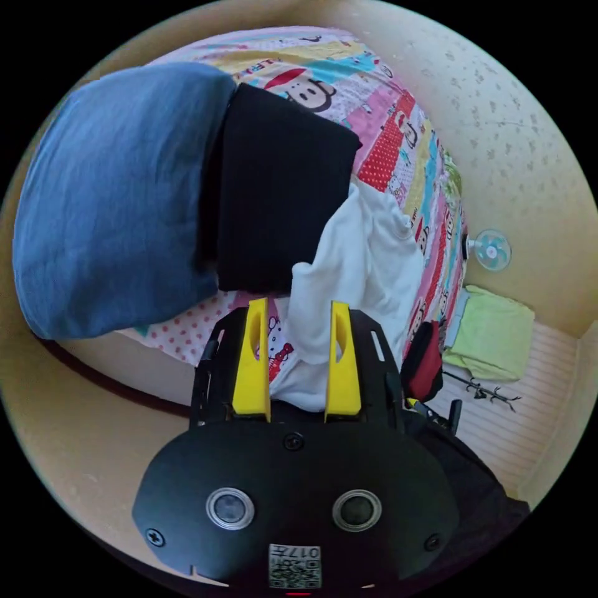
Behind pixel 270,294, at a greater camera distance, sits pixel 400,227, by 152 mm.
Of pixel 264,217 and pixel 224,202, the lower depth value goes to pixel 224,202.
From the viewpoint of this photo, pixel 160,334 is 193 mm away.
Relative to the camera, pixel 172,296 sits at a depth of 159 mm.
Pixel 304,433 is at a depth of 48 mm.
